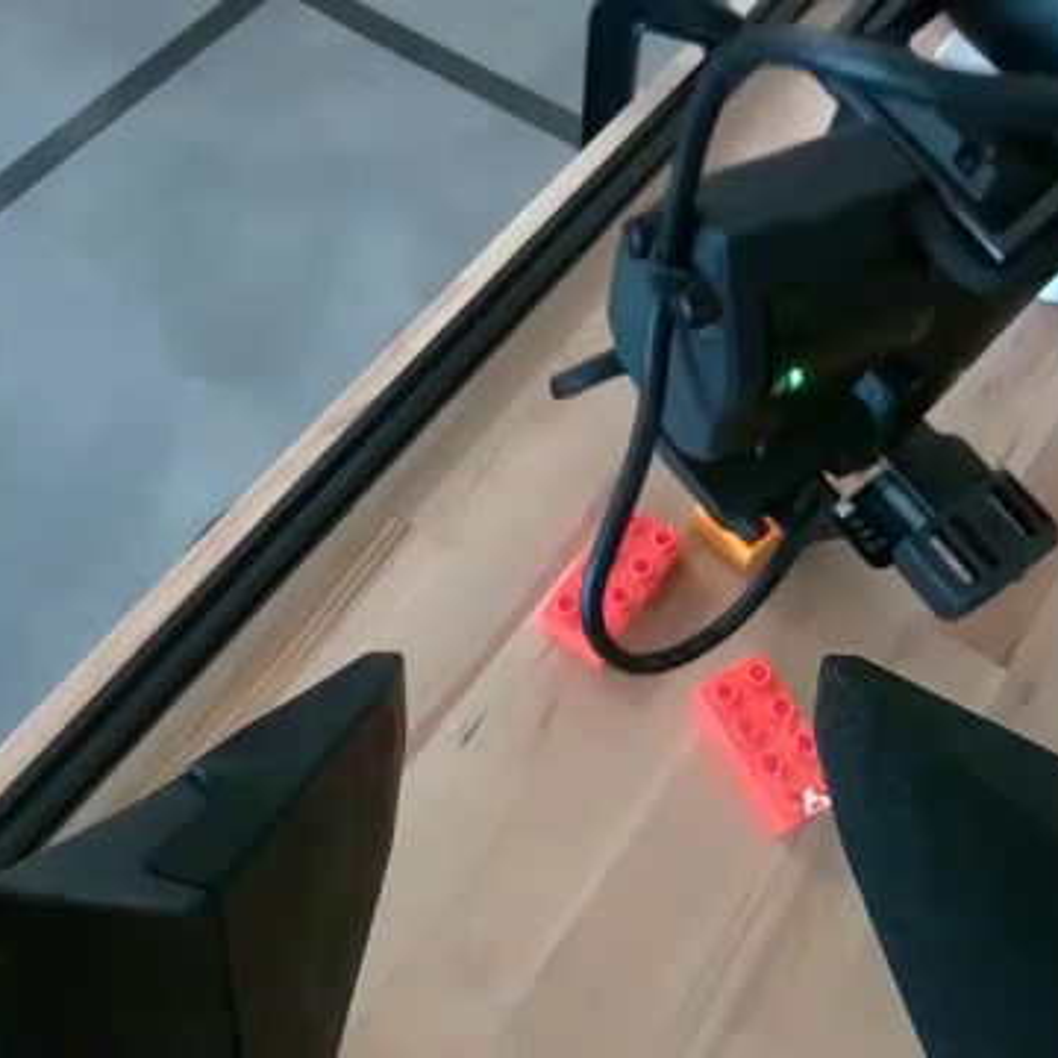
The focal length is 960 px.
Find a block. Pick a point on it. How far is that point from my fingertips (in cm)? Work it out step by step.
Where the fingertips would meet: pixel (629, 704), depth ≈ 11.0 cm
Block: pixel (753, 721), depth ≈ 37.1 cm
Ahead = object depth - fingertip depth = 37.1 - 11.0 = 26.1 cm
Right of the fingertips ≈ 7.3 cm
Down from the fingertips ≈ 5.3 cm
Distance = sqrt(ahead^2 + right^2 + down^2) = sqrt(26.1^2 + 7.3^2 + 5.3^2) = 27.6 cm
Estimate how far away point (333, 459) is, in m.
0.434
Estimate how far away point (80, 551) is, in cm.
136.0
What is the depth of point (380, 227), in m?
1.606
